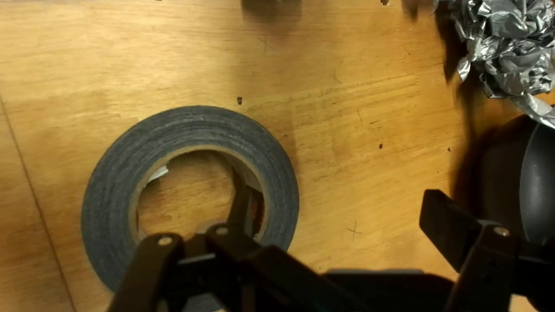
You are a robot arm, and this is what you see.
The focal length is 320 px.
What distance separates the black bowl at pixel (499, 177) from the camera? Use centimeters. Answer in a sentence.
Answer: From the viewpoint of this photo, the black bowl at pixel (499, 177) is 30.2 centimeters away.
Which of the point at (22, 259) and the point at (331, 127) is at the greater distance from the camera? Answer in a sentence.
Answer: Of the point at (22, 259) and the point at (331, 127), the more distant from the viewpoint is the point at (331, 127).
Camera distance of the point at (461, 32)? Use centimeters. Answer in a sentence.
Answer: In camera coordinates, the point at (461, 32) has a depth of 30.0 centimeters.
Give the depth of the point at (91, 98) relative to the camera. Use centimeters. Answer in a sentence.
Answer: The point at (91, 98) has a depth from the camera of 20.4 centimeters.
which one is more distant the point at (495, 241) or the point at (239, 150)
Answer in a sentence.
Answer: Of the pair the point at (495, 241) and the point at (239, 150), the one farther out is the point at (239, 150).
